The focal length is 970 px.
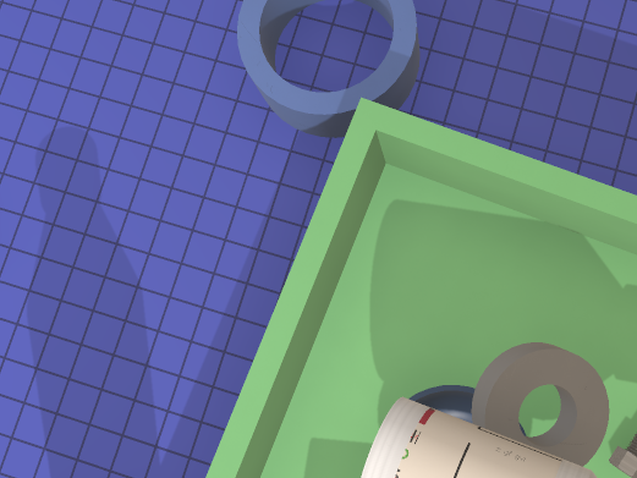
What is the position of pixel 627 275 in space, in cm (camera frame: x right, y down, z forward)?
(17.5, 2.1, 54.2)

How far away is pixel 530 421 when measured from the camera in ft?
1.761

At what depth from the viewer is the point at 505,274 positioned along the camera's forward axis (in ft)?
1.811

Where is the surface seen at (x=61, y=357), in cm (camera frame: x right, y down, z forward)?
(-15.0, 6.9, 58.4)

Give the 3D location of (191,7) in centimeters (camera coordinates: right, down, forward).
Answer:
(-7.9, -14.4, 60.9)

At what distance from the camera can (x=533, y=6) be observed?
22.78 inches

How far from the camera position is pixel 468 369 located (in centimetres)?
54.6

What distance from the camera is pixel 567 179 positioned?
1.588ft

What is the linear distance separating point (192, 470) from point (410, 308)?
154mm

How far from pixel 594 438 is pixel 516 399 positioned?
0.049 metres

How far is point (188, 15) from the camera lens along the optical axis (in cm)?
60.9

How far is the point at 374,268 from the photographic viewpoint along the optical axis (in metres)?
0.563

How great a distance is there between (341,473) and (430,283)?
11.8cm

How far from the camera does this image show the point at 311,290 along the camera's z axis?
49.4cm

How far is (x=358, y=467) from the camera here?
546 millimetres
